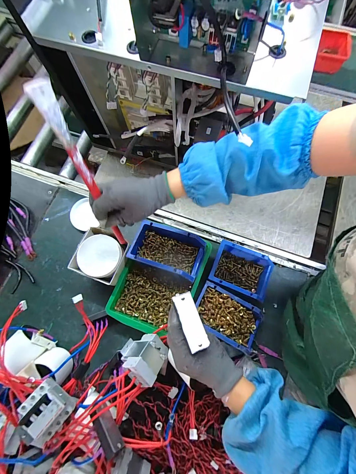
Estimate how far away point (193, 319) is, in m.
0.311
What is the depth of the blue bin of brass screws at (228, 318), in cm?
49.1
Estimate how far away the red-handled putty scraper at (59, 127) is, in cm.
32.3
